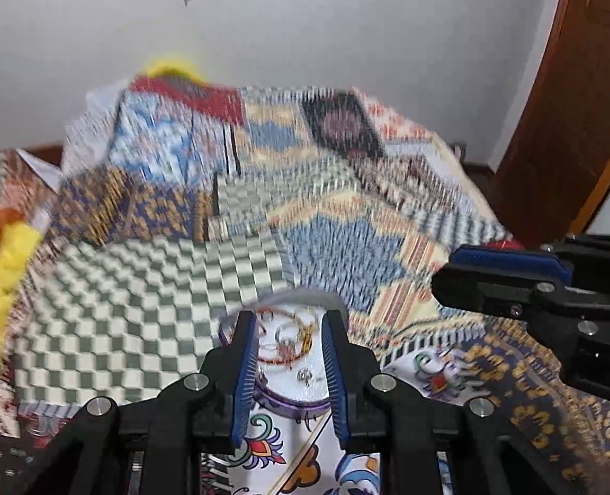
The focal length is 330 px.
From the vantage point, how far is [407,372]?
21.7 centimetres

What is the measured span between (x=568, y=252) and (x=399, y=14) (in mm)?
1513

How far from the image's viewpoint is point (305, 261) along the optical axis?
1.029ft

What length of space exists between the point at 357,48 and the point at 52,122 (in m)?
1.39

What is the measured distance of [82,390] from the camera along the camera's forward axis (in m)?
0.19

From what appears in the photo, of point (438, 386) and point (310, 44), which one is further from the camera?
point (310, 44)

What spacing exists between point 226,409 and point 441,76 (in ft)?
5.99

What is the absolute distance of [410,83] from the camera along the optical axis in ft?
4.71

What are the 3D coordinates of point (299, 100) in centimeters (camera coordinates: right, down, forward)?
(-1.1, -35.2, 72.3)

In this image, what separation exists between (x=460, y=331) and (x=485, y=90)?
1.91 meters

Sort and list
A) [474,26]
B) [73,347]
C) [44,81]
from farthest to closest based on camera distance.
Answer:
[474,26], [44,81], [73,347]

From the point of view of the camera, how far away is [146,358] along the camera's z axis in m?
0.22

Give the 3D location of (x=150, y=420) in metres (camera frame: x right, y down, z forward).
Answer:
(-0.038, 0.043, 0.066)

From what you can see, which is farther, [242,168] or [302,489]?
[242,168]

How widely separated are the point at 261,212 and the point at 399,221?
16.8 cm

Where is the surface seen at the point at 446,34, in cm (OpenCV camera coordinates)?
(72.7, -106.1, 126.7)

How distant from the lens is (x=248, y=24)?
1050 mm

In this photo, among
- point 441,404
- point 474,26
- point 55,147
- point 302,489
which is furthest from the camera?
point 474,26

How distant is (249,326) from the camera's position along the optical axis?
4.33 inches

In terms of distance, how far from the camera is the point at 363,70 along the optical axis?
4.368 feet

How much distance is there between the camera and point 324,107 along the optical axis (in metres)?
0.71

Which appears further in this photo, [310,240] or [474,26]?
[474,26]

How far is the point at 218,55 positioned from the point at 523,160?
1.85 m
